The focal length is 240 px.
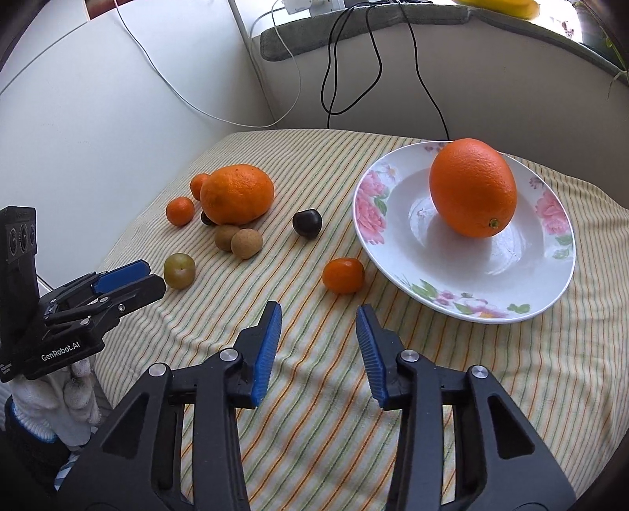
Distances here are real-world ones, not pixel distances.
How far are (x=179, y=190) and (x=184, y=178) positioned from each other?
0.119 ft

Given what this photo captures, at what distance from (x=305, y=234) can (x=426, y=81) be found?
348 mm

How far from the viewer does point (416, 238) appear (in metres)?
0.169

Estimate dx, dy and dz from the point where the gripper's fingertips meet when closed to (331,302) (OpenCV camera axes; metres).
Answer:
(0.009, 0.001, 0.032)

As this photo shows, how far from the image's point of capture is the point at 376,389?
0.072 metres

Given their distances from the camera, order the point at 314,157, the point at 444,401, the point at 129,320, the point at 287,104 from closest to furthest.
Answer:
the point at 444,401, the point at 129,320, the point at 314,157, the point at 287,104

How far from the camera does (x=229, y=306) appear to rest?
0.177 meters

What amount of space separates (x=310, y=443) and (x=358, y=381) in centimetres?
4.7

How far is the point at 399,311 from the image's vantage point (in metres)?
0.145

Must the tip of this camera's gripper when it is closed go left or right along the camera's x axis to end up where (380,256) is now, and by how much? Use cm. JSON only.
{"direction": "right", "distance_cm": 3.6}

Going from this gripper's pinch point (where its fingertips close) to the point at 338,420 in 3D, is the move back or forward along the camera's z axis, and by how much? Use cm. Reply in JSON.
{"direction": "back", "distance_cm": 2.0}

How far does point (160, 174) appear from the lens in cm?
36.9

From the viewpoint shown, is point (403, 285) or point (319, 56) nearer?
point (403, 285)

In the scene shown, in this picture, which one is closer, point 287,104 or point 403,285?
point 403,285

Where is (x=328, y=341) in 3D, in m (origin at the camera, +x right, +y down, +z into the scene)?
(0.008, 0.058, 0.143)

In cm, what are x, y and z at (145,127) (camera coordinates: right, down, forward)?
(-30.2, -21.4, 31.0)

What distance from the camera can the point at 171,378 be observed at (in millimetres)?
62

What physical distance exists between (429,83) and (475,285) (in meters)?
0.360

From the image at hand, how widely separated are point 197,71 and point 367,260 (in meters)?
0.482

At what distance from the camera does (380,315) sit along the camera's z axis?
0.481 feet

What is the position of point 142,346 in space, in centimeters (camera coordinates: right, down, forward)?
(-16.0, 9.1, 16.7)

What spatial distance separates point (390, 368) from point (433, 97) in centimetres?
42.9

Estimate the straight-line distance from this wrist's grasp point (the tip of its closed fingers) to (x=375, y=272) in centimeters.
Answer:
6.0

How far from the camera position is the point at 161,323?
180mm

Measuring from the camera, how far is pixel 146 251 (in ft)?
0.861

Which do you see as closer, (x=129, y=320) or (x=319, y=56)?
(x=129, y=320)

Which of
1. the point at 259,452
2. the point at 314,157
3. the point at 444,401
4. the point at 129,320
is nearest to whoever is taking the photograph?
the point at 444,401
